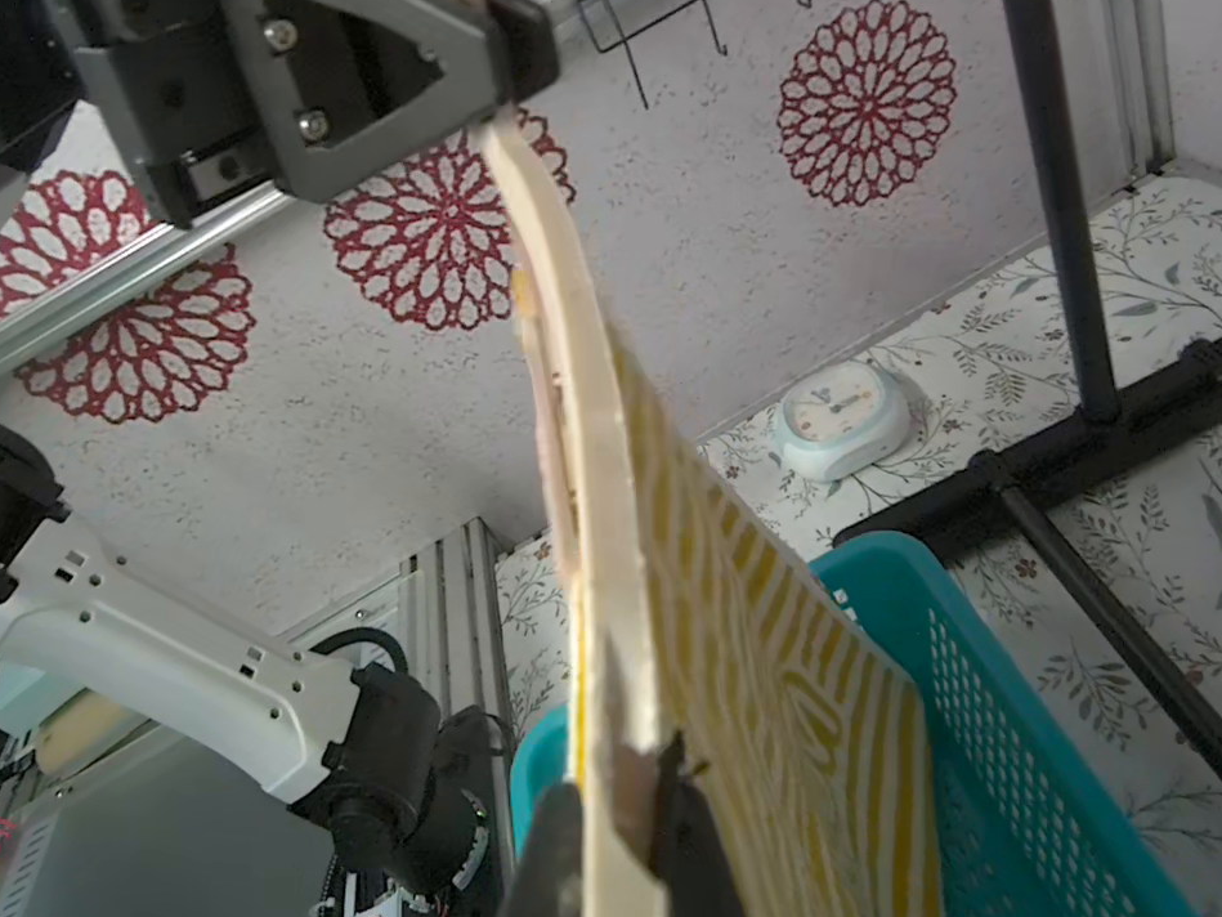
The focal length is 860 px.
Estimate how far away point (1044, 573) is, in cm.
55.4
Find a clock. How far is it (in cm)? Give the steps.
Pixel: (845, 424)
Edges: (777, 451), (904, 388)
Size in the image = √((904 − 777)² + (451 − 388)²) = 142 px
Real size ≈ 11.1 cm
Distance from the camera = focal length × real size ÷ size in the image = 860 × 11.1 ÷ 142 = 67.2 cm
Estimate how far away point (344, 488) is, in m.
0.82
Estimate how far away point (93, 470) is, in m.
0.76
